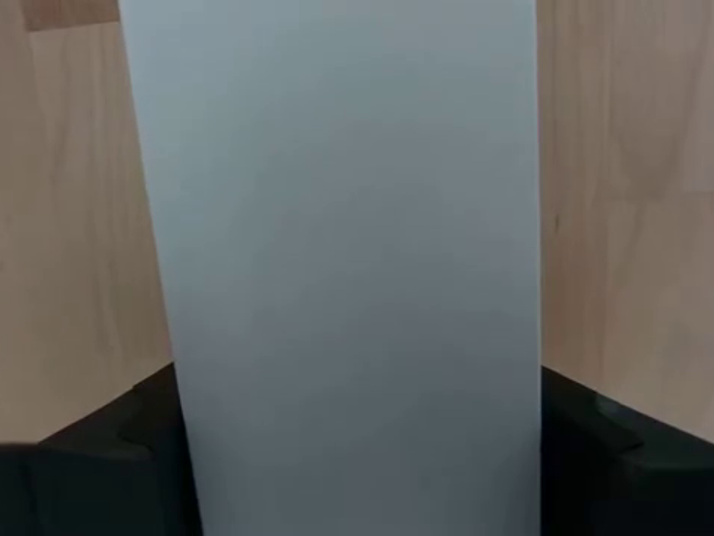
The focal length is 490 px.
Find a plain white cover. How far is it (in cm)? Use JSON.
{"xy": [344, 224], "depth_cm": 6.1}
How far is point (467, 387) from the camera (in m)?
0.065
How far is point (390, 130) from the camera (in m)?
0.059
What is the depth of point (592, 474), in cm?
6.2
